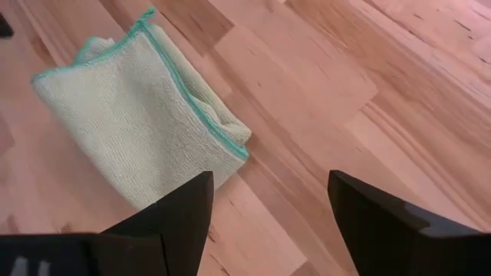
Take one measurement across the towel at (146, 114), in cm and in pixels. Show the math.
Actual size: about 12.3 cm
Opposite edges: (91, 159), (198, 74)
Size in pixels = sqrt((198 - 91)^2 + (159 - 74)^2) = 137 px
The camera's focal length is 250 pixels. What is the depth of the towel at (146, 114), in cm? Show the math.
Distance = focal length * actual size / size in pixels = 250 * 12.3 / 137 = 22.4 cm
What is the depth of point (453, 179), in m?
0.170
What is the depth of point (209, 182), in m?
0.097
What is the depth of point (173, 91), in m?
0.214
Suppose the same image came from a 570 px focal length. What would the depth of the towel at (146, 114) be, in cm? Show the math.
Distance = focal length * actual size / size in pixels = 570 * 12.3 / 137 = 51.2 cm
